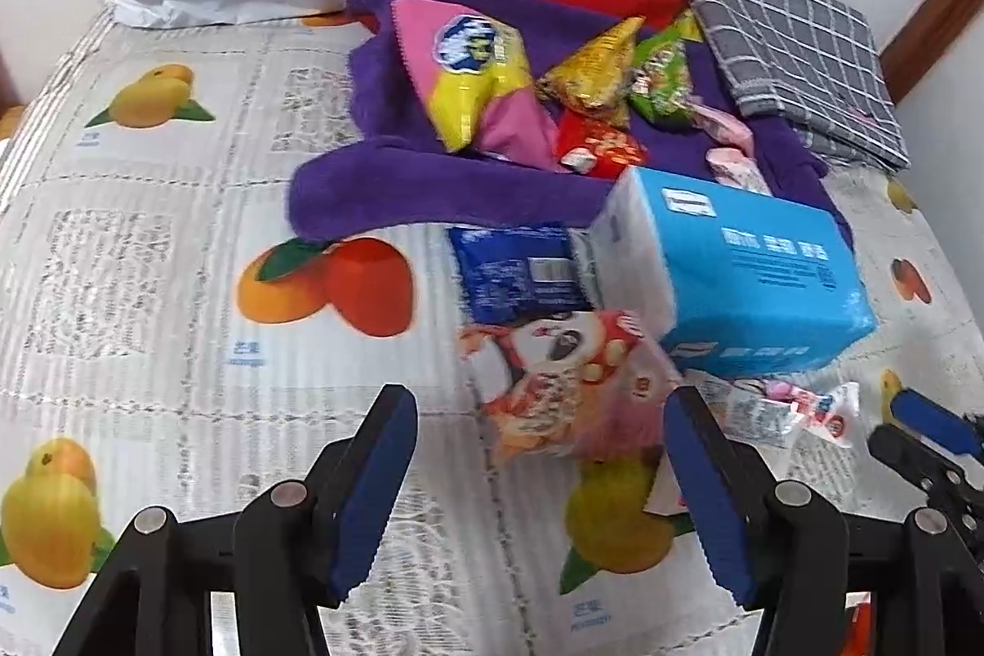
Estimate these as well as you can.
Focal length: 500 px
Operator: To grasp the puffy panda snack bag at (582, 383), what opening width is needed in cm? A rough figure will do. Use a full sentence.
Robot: The real width of the puffy panda snack bag at (582, 383) is roughly 5 centimeters.
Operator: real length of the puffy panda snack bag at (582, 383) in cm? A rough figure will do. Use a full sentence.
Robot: The longest side of the puffy panda snack bag at (582, 383) is approximately 8 centimeters.
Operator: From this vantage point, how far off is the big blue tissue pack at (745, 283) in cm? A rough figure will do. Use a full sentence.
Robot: The z-distance from the camera to the big blue tissue pack at (745, 283) is 21 centimeters.
